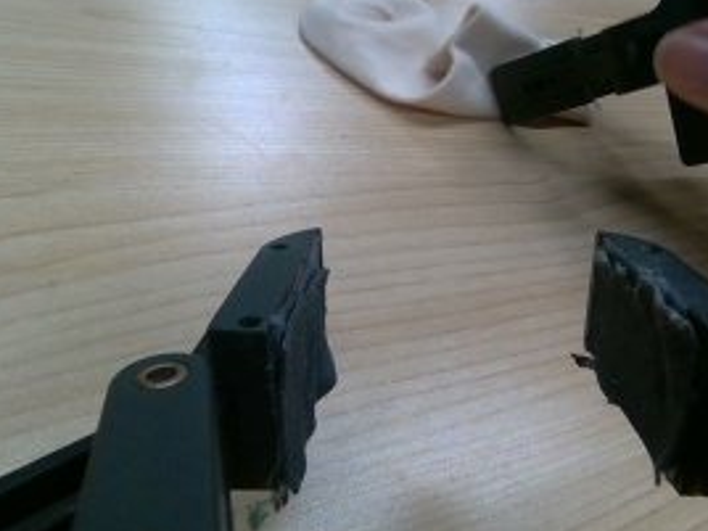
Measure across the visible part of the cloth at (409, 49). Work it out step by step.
Physical span ≈ 8.0 cm
Endpoints: (301, 29), (496, 65)
Span in pixels = √((496 - 301)² + (65 - 29)²) = 198 px
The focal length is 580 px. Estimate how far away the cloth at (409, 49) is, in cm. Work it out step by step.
Distance from the camera = focal length × physical span / span in pixels = 580 × 8.0 / 198 = 23.4 cm
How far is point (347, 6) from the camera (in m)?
0.24
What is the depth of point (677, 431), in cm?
7.5
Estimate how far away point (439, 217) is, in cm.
18.0
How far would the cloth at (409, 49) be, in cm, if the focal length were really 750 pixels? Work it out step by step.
Distance from the camera = focal length × physical span / span in pixels = 750 × 8.0 / 198 = 30.3 cm
